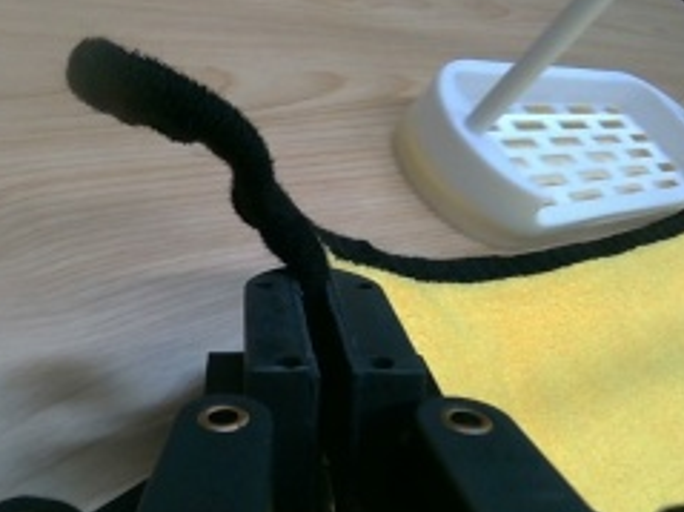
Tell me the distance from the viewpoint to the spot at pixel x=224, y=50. 0.214 meters
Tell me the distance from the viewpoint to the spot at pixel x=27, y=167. 0.143 meters
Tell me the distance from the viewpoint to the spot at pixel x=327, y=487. 0.083 meters
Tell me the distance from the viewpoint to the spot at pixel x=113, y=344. 0.126 meters
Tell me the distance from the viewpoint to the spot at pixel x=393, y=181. 0.214 meters
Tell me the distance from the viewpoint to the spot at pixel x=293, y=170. 0.192 meters
